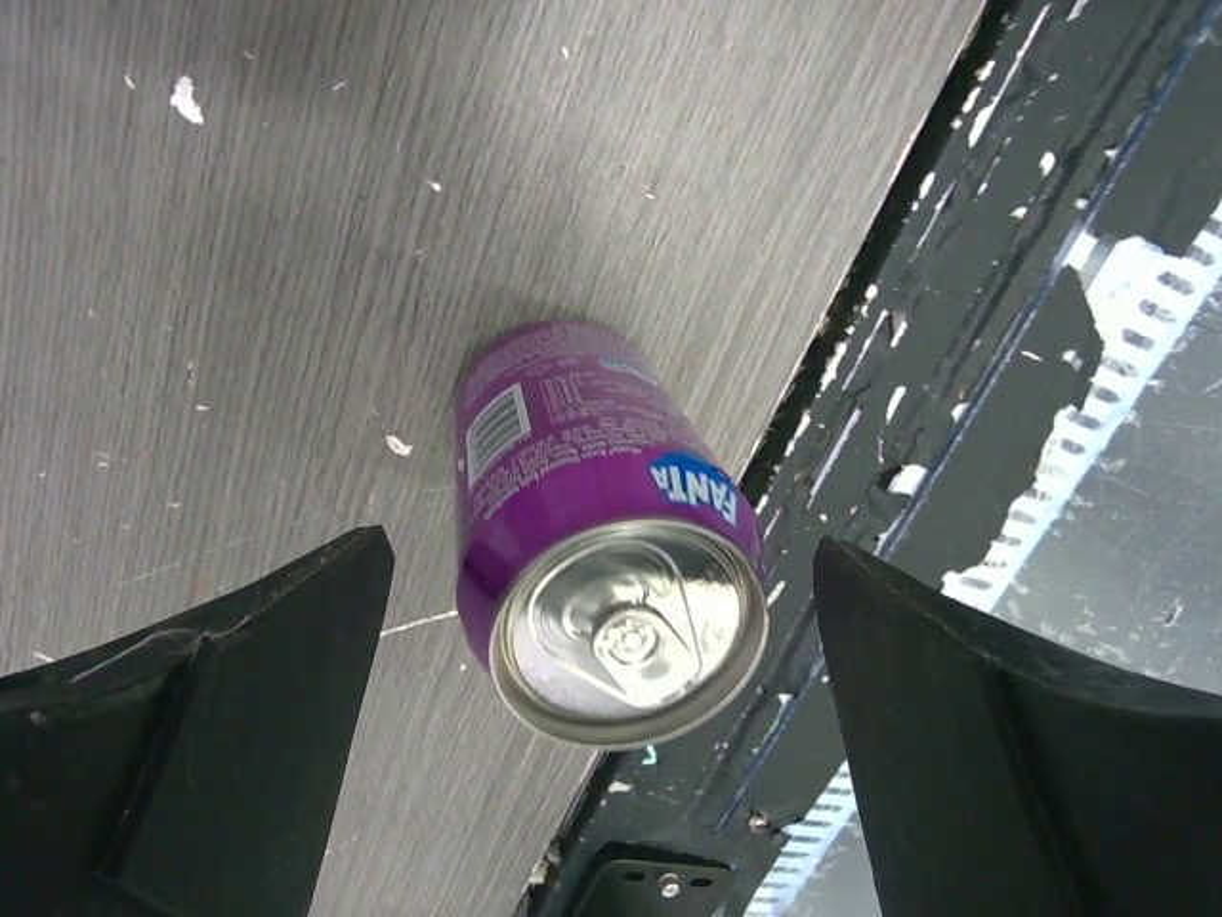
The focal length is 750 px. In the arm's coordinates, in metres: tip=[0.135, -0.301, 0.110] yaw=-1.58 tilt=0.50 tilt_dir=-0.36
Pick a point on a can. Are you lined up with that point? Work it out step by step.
Can: at (613, 610)
Spot straight below the gripper: (599, 546)
Gap right in the image ≈ 0.000 m
Gap up in the image ≈ -0.004 m
Image right, in the arm's axes = (cos(yaw), sin(yaw)) = (cos(-1.58), sin(-1.58)) = (-0.009, -1.000)
Image up, in the arm's axes = (-sin(yaw), cos(yaw)) = (1.000, -0.009)
Move = gap right · image right + gap up · image up = 0.000 · (-0.009, -1.000) + (-0.004) · (1.000, -0.009) = (-0.004, 0.000) m
Target = tip + move = (0.135, -0.301) + (-0.004, 0.000) = (0.131, -0.301) m
Distance to move = √((-0.004)² + 0.000²) = 0.004 m
Lined up (within 0.02 m)? 0.004 < 0.02, so yes
